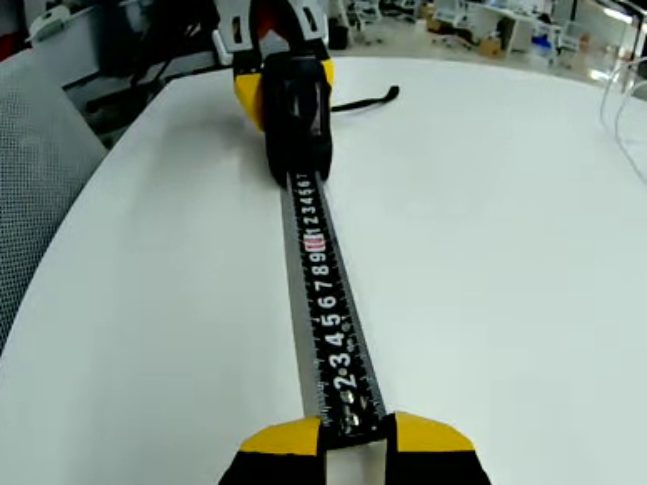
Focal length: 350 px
> How much extra depth does the surface at (447, 92) have over the surface at (359, 105)?
It's 2.4 in deeper.
> I'm trying to tell which is farther from the camera, the surface at (222, 397) or the surface at (471, 110).
The surface at (471, 110) lies farther out.
> Find the distance between the surface at (602, 194) and the camera.
That's 9.7 in.
> Estimate how far from the lens the surface at (65, 219) is.
9.4 in from the camera.
> camera to the surface at (644, 217) distance pls
I'd estimate 8.8 in.
> Compute the norm of the vector from the surface at (65, 219) to the surface at (222, 397).
approx 8.6 in
> Please estimate how far the surface at (602, 194) lies from the surface at (471, 110).
Somewhere around 7.1 in.
> Please compute the straight-line distance between the surface at (644, 217) and the surface at (447, 92).
Looks like 11.3 in.
